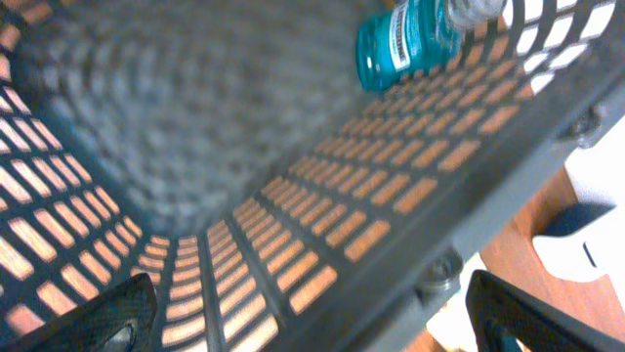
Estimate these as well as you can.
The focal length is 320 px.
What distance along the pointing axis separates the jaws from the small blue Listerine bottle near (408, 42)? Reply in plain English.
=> Projected onto the approach axis, the distance from the fingertips to the small blue Listerine bottle near (408, 42) comes to 0.24 meters.
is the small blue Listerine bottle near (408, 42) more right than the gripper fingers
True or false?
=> True.
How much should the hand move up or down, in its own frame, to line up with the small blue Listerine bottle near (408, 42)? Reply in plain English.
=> The TCP, moving up or down in the gripper's frame to center on the small blue Listerine bottle near (408, 42), needs to go 0.06 meters up.
